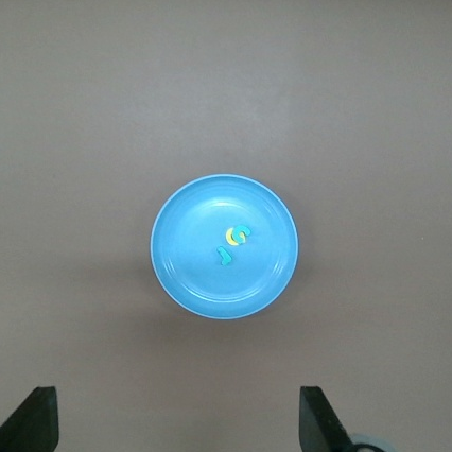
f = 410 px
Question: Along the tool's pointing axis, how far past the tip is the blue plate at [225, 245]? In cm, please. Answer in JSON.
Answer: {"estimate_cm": 40.9}

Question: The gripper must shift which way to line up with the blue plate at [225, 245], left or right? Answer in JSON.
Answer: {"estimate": "right"}

